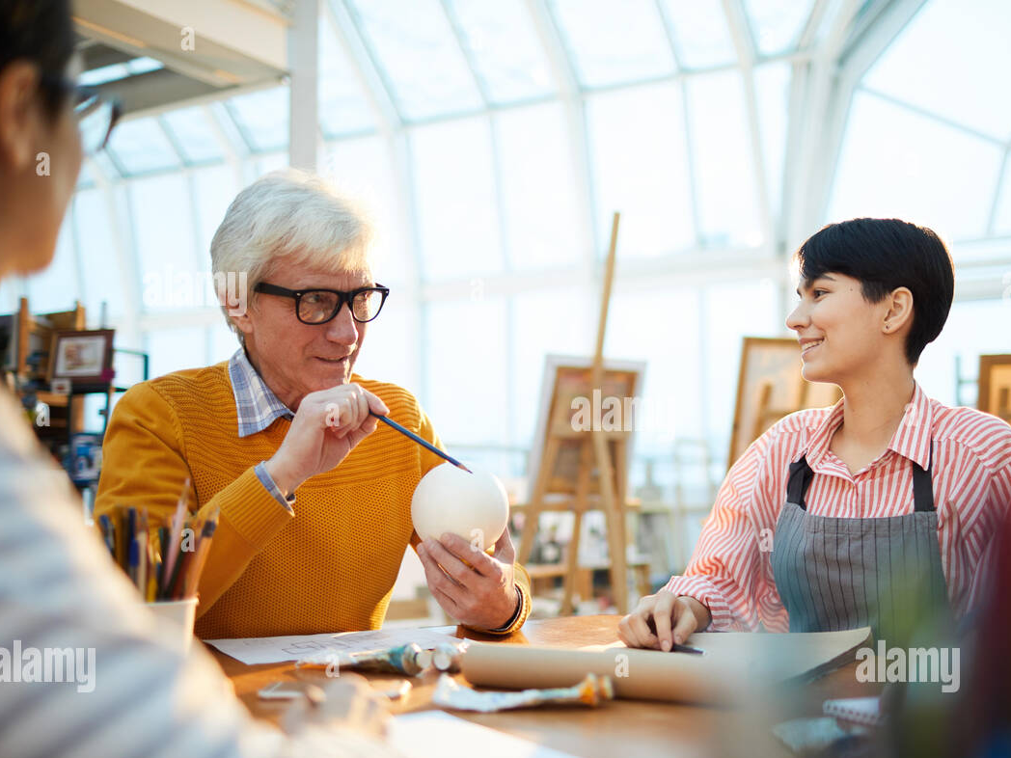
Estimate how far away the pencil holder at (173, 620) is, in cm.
82.2
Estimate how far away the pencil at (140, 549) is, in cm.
79.3
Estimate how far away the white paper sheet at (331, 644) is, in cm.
132.8
